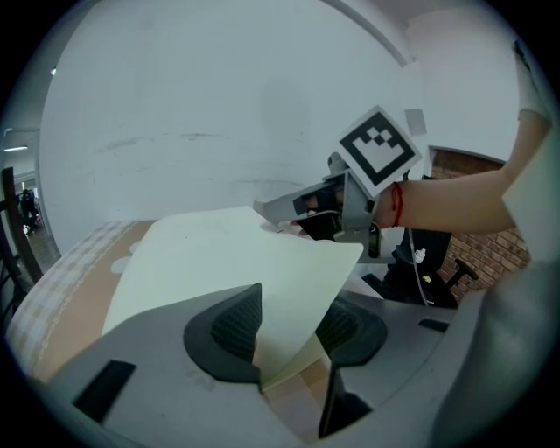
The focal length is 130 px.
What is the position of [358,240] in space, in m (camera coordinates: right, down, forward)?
(0.085, 0.020, 0.134)

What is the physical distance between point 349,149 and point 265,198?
424mm

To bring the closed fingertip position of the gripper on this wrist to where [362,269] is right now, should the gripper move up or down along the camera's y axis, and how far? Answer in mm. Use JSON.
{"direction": "down", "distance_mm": 402}

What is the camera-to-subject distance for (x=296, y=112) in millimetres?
415

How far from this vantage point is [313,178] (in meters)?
0.55

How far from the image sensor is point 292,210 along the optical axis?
0.514 ft

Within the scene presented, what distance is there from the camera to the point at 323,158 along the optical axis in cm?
52.8

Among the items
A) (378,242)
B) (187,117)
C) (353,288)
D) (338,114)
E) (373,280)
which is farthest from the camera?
(373,280)

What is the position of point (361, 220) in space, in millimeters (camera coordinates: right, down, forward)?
(73, -2, 110)

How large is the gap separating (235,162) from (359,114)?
2.133 feet

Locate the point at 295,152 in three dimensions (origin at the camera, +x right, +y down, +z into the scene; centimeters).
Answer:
(5.2, -27.0, 47.7)

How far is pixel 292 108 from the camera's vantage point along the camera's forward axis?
0.40m

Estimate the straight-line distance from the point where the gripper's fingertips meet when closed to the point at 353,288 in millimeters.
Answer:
185

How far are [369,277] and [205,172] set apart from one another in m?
1.52

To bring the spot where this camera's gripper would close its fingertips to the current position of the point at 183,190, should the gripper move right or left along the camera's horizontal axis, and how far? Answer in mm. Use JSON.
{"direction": "left", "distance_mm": 346}

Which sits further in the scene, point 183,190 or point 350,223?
point 183,190

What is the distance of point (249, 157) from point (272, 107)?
20.6 centimetres

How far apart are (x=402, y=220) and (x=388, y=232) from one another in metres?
1.21

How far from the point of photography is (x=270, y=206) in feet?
0.58

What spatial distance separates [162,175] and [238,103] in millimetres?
350

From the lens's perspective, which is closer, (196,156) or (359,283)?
(359,283)

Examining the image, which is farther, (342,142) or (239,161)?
(239,161)

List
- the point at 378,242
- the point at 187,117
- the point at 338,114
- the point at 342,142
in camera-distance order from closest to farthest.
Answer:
the point at 342,142 < the point at 378,242 < the point at 187,117 < the point at 338,114

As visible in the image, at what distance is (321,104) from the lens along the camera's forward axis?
0.43 m

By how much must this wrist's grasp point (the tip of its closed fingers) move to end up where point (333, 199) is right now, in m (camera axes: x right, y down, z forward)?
(0.049, -0.079, 0.029)

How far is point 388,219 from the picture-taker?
124 mm

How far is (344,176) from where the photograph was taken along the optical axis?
4.54 inches
